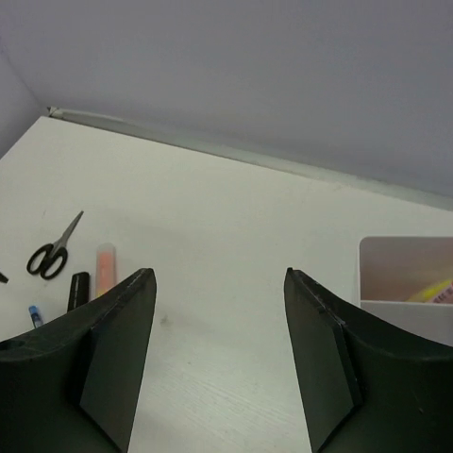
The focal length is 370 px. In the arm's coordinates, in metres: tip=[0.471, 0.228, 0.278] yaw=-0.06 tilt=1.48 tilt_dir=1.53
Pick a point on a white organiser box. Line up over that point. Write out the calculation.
White organiser box: at (397, 266)
Going straight down, the gripper lands at: (278, 403)
Gap right in the picture ≈ 0.118 m
Gap up in the picture ≈ 0.085 m
Picture right, in the arm's axes = (cos(yaw), sin(yaw)) = (cos(-0.06), sin(-0.06)) = (0.998, -0.060)
Picture up, in the arm's axes = (-sin(yaw), cos(yaw)) = (0.060, 0.998)
Move = gap right * picture right + gap up * picture up = 0.118 * (0.998, -0.060) + 0.085 * (0.060, 0.998) = (0.123, 0.078) m
Target = tip + move = (0.471, 0.228) + (0.123, 0.078) = (0.594, 0.306) m
Distance to move = sqrt(0.123^2 + 0.078^2) = 0.146 m
Lined up already (within 0.02 m)? 0.146 >= 0.02, so no
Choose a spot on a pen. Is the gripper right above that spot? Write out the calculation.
Pen: at (35, 310)
Going straight down, the gripper lands at: (278, 403)
Gap right in the picture ≈ -0.309 m
Gap up in the picture ≈ 0.122 m
Picture right, in the arm's axes = (cos(yaw), sin(yaw)) = (cos(-0.06), sin(-0.06)) = (0.998, -0.060)
Picture up, in the arm's axes = (-sin(yaw), cos(yaw)) = (0.060, 0.998)
Move = gap right * picture right + gap up * picture up = -0.309 * (0.998, -0.060) + 0.122 * (0.060, 0.998) = (-0.301, 0.140) m
Target = tip + move = (0.471, 0.228) + (-0.301, 0.140) = (0.170, 0.368) m
Distance to move = sqrt((-0.301)^2 + 0.140^2) = 0.332 m
Lined up (within 0.02 m)? 0.332 >= 0.02, so no
